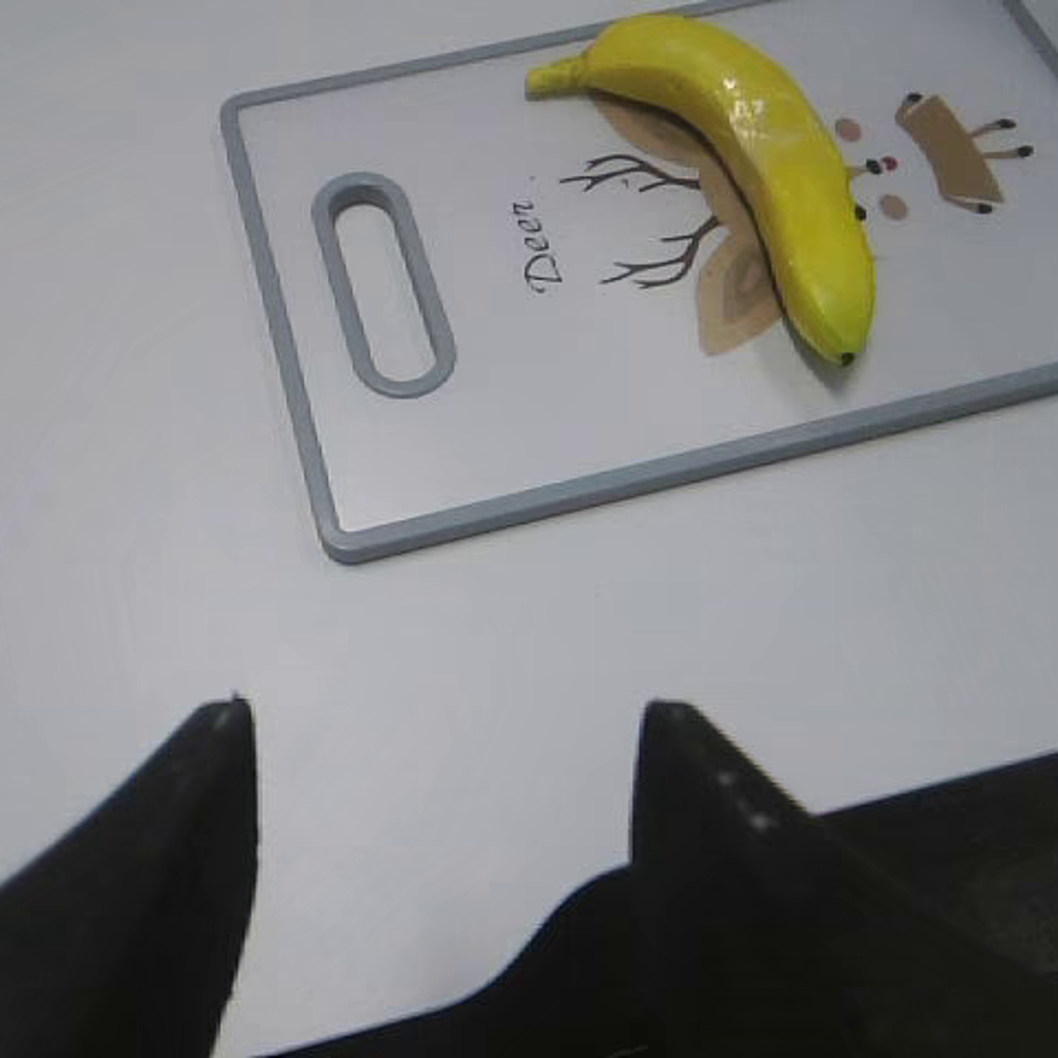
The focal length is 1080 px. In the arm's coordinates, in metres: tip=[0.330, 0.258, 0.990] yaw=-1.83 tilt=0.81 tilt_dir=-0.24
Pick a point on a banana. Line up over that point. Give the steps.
Banana: at (679, 65)
Going straight down, the gripper lands at: (437, 935)
Offset right in the picture ≈ 0.094 m
Offset up in the picture ≈ 0.324 m
Picture right, in the arm's axes = (cos(yaw), sin(yaw)) = (cos(-1.83), sin(-1.83)) = (-0.256, -0.967)
Picture up, in the arm's axes = (-sin(yaw), cos(yaw)) = (0.967, -0.256)
Move = offset right * picture right + offset up * picture up = 0.094 * (-0.256, -0.967) + 0.324 * (0.967, -0.256) = (0.289, -0.174) m
Target = tip + move = (0.330, 0.258) + (0.289, -0.174) = (0.619, 0.084) m
Distance to move = sqrt(0.289^2 + (-0.174)^2) = 0.337 m
Lined up before moving (within 0.02 m)? 0.337 >= 0.02, so no
